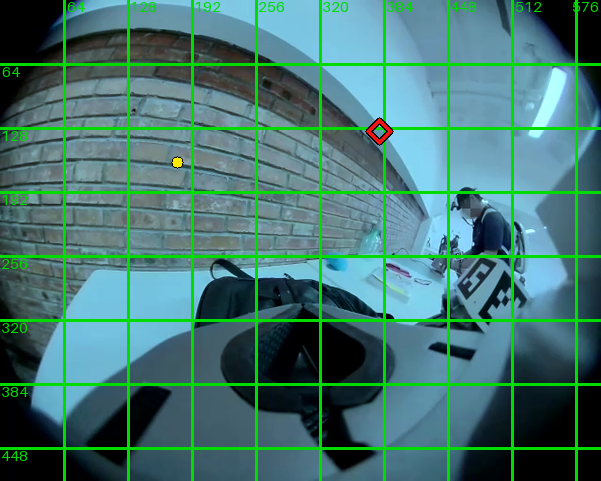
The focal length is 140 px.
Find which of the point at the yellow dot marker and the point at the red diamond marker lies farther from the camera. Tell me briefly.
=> The point at the red diamond marker.
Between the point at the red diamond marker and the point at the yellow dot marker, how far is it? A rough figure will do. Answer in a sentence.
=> The distance is about 75 centimetres.
